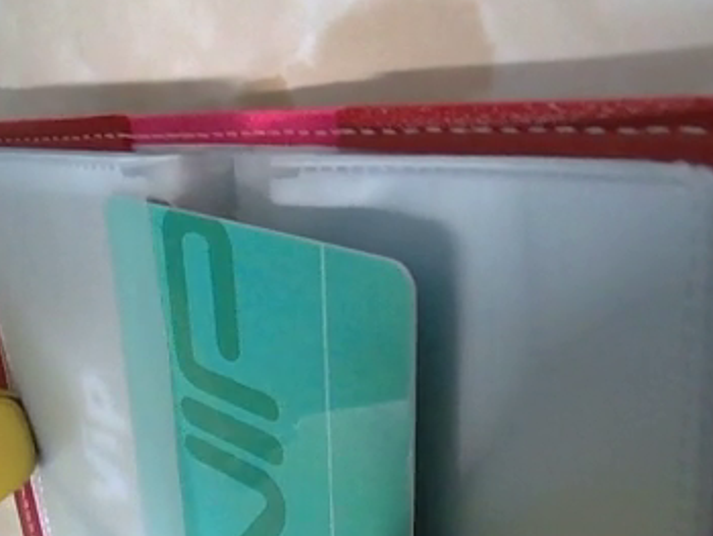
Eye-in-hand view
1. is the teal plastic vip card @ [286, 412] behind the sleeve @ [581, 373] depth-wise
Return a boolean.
True
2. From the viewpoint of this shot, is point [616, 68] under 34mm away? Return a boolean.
False
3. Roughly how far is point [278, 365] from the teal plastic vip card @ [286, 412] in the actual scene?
About 6mm, straight-line.
